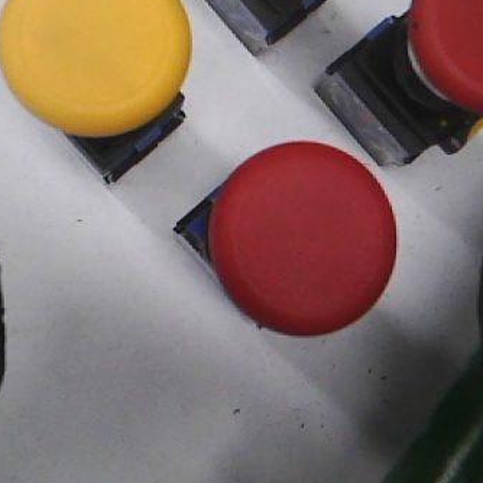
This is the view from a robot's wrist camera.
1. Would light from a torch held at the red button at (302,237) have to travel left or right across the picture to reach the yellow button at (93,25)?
Left.
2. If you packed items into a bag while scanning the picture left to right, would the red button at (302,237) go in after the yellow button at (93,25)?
Yes.
